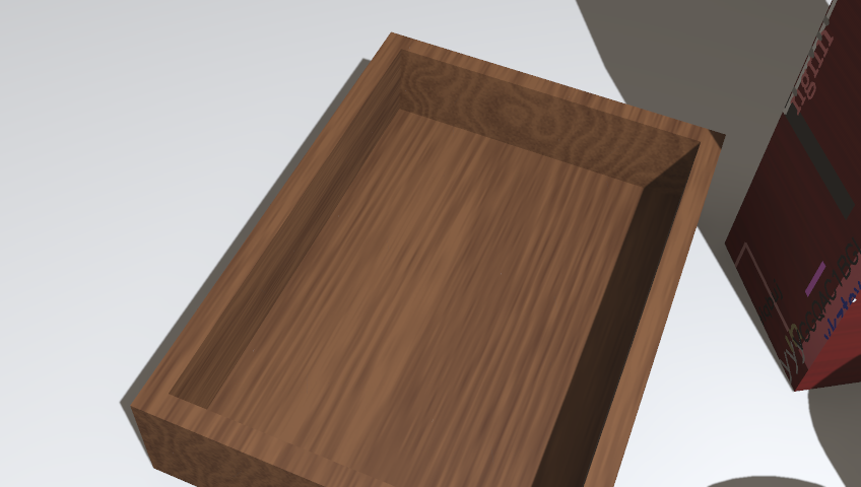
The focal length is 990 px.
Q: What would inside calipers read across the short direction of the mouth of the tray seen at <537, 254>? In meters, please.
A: 0.112 m
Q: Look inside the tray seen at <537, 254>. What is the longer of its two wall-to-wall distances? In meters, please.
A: 0.158 m
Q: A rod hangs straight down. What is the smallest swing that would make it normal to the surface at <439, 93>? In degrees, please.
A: 90°
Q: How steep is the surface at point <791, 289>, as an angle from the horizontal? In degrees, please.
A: 90°
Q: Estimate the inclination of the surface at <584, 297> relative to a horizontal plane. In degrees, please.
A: 0°
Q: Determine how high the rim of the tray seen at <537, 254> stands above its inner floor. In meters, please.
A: 0.030 m
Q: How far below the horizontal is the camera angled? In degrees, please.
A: 51°
